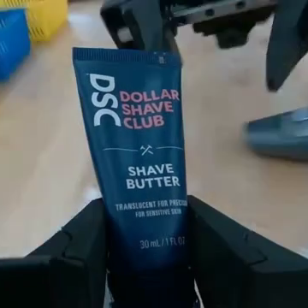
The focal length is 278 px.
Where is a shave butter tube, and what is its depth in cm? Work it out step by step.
Pixel: (136, 145)
Opposite edges: (98, 179), (185, 174)
Span in the image = sqrt((185 - 98)**2 + (179 - 174)**2) = 87 px
Actual span ~ 2.8 cm
Distance from the camera = focal length * actual span / span in the image = 278 * 2.8 / 87 = 8.9 cm
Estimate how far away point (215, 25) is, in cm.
20.5
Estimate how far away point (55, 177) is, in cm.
23.5
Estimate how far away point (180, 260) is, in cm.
8.6
